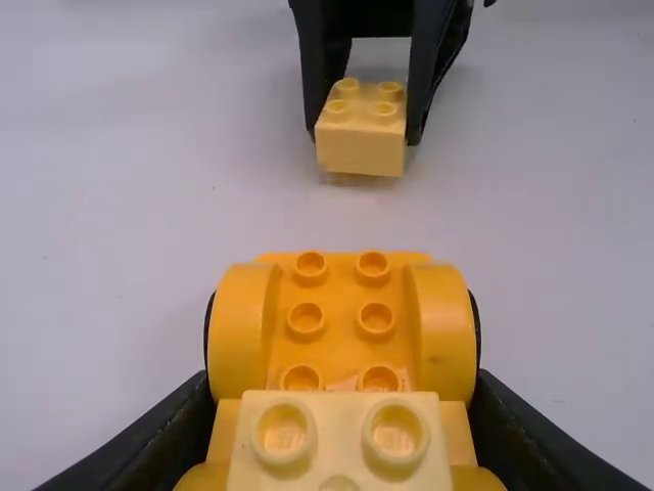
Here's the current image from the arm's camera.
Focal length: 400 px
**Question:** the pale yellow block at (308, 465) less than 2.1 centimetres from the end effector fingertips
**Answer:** no

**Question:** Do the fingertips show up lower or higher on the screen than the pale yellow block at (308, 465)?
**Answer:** higher

